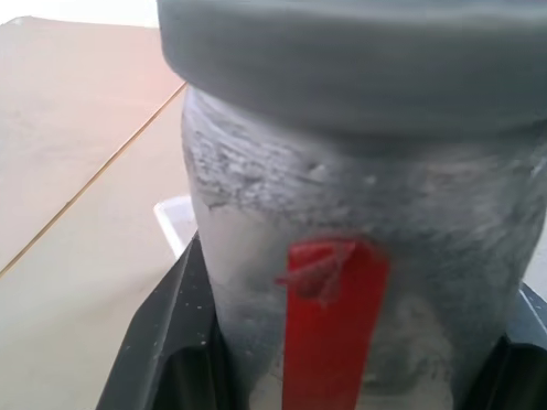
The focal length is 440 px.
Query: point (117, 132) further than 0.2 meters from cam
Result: yes
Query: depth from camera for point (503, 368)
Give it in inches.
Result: approx. 2.5 inches
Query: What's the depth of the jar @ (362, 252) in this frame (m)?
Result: approx. 0.057 meters
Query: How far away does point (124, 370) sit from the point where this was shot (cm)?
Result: approx. 5.9 centimeters
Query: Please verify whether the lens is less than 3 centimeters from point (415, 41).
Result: no
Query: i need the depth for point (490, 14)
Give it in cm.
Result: approx. 4.4 centimeters
